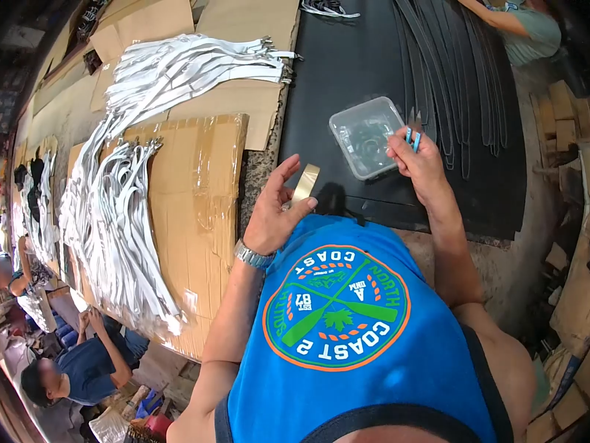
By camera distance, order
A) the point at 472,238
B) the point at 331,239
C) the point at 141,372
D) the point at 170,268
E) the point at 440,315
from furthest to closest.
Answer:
the point at 141,372, the point at 170,268, the point at 472,238, the point at 331,239, the point at 440,315

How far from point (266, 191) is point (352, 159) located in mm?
256

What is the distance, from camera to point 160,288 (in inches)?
23.29

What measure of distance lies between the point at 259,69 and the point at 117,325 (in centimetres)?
130.1

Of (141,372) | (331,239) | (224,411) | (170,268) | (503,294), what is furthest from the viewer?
(141,372)

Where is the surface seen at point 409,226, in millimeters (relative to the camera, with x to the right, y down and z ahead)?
(289, 10, 521)

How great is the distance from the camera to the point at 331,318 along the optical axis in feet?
0.775

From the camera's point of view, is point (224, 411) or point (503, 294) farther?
point (503, 294)

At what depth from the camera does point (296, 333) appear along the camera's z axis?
0.224 meters

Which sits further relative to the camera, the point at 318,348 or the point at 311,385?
the point at 318,348

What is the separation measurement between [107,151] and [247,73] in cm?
56.2

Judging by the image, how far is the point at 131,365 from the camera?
0.761 metres

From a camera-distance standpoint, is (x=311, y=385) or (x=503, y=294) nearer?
(x=311, y=385)

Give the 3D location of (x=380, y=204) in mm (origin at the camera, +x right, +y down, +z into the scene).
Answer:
(216, -46, 545)

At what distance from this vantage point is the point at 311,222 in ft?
1.718

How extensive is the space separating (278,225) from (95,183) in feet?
2.050

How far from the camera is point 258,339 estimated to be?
0.762 feet

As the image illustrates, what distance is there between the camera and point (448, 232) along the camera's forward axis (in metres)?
0.278

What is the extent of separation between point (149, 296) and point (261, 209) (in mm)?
576

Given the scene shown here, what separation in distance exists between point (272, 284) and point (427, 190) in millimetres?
270

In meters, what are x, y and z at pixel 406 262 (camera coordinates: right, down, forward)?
(0.168, 0.060, 0.309)

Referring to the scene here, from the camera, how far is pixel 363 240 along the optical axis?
0.342m

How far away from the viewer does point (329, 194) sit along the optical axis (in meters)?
0.543
